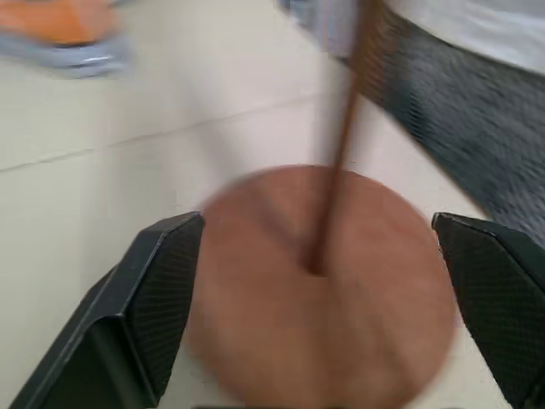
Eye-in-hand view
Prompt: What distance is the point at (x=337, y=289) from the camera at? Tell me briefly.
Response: The depth is 5.8 inches.

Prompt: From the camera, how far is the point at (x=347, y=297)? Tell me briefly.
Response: About 5.8 inches.

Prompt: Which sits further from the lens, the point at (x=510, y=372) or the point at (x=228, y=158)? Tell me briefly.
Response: The point at (x=228, y=158), by depth.

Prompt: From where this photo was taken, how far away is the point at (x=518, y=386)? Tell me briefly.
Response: About 2.7 inches.

